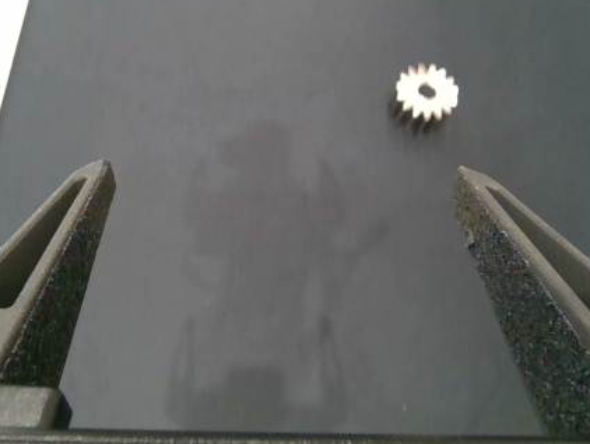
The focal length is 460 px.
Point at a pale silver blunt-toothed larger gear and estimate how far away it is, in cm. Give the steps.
Position in the image: (427, 87)
Opposite edges: (397, 92), (457, 92)
Apparent size = 457 − 397 = 60 px
Actual size ≈ 4.9 cm
Depth = focal length × actual size ÷ apparent size = 460 × 4.9 ÷ 60 = 37.6 cm
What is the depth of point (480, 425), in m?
0.317
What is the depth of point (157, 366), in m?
0.336
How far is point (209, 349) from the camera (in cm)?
33.9
